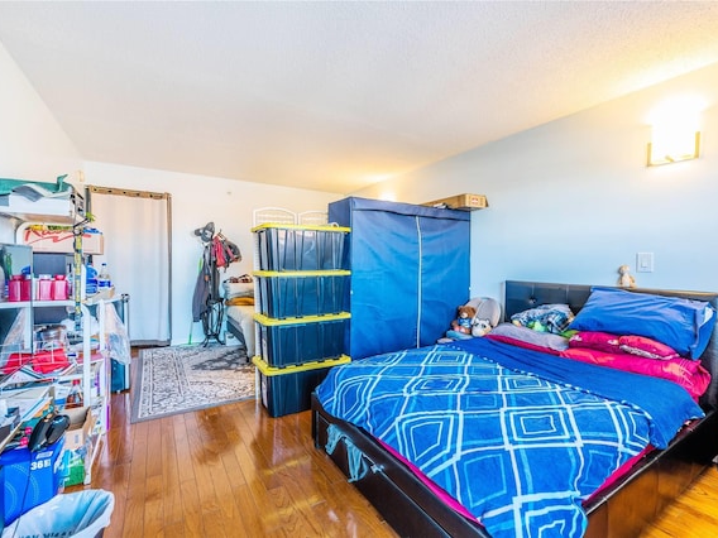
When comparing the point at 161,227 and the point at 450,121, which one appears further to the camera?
the point at 161,227

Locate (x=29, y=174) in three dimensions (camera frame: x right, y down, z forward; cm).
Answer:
(-225, -64, 234)

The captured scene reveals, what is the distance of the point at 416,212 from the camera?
3.25 m

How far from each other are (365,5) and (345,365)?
1.99m

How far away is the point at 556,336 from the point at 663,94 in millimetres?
1804

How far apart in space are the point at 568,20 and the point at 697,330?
185cm

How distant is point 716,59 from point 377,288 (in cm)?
270

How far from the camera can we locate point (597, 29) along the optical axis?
1.73m

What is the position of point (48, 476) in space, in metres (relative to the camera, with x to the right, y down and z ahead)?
(-1.40, 0.94, 1.54)

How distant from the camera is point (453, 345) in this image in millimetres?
2602

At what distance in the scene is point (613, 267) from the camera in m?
2.49

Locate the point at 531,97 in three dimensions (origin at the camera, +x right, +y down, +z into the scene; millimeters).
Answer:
(1278, -1264, 2441)

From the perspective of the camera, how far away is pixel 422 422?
1434mm

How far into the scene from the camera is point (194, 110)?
274 cm

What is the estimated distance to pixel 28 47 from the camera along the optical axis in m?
1.96

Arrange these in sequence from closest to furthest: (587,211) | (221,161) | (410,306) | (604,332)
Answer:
1. (604,332)
2. (587,211)
3. (410,306)
4. (221,161)

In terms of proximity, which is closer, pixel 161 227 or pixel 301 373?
pixel 301 373

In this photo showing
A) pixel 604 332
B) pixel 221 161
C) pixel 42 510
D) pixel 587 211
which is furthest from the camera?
pixel 221 161

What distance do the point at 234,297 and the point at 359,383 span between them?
3419mm

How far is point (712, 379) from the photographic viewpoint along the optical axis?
1.98 m

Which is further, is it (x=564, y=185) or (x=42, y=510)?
(x=564, y=185)

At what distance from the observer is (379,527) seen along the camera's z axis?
1.56 meters

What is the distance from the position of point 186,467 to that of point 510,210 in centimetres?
330
